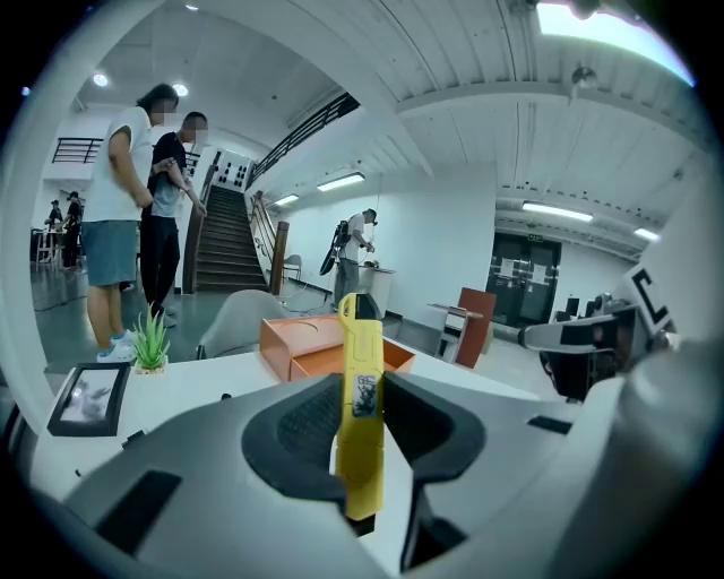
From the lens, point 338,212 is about 3.7 metres away.
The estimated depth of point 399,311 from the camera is 2.8 metres.
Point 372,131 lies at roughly 1.7 metres from the camera.
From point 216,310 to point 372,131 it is 2.9 metres.
